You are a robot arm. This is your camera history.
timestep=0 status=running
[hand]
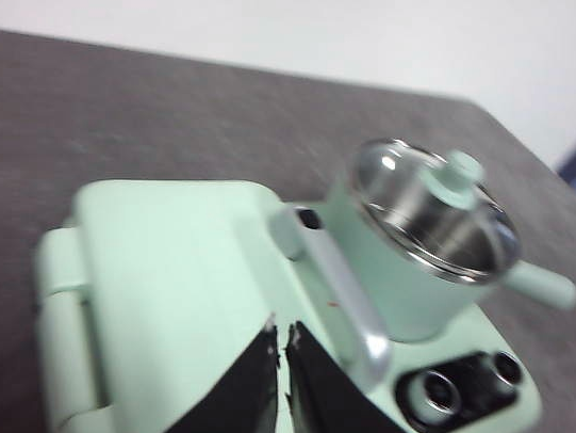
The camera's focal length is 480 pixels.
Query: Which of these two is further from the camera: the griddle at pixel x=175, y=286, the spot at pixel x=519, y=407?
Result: the spot at pixel x=519, y=407
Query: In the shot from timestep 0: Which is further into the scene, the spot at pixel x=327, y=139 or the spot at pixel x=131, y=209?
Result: the spot at pixel x=327, y=139
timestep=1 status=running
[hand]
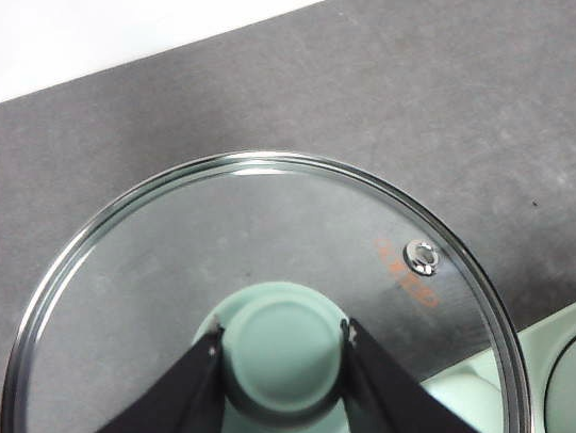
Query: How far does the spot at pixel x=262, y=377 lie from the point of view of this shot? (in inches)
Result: 4.1 inches
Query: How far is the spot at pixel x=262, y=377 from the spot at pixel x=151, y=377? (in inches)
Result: 11.1 inches
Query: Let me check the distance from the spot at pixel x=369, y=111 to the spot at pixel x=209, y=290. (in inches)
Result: 8.9 inches
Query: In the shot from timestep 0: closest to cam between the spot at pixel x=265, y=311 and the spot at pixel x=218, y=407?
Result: the spot at pixel x=218, y=407
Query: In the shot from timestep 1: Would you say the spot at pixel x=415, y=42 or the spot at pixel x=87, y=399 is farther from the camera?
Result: the spot at pixel x=415, y=42
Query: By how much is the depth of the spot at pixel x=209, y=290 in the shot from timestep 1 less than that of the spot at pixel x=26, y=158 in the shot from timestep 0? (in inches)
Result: 2.9 inches
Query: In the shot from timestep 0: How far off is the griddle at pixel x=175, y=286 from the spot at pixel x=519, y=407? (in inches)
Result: 11.4 inches
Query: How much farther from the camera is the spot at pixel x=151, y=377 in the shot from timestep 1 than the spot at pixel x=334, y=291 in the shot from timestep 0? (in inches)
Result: 1.8 inches
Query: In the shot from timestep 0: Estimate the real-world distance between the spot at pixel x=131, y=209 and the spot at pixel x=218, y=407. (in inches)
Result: 11.0 inches
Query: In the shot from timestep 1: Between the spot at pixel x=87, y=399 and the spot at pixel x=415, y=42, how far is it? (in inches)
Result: 17.4 inches
